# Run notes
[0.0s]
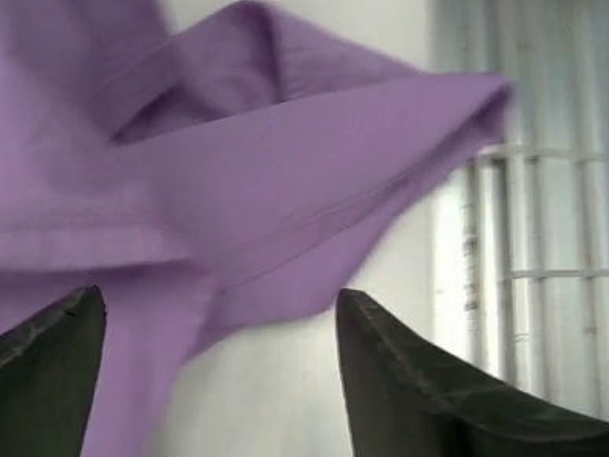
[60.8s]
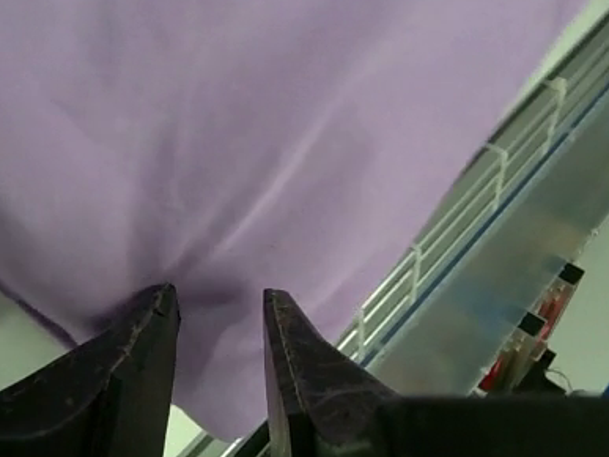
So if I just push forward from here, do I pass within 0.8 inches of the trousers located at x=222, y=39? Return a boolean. false
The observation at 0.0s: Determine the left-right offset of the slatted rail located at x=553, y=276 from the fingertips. 6.8 inches right
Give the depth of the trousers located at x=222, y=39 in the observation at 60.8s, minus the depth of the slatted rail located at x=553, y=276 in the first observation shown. -7.5 inches
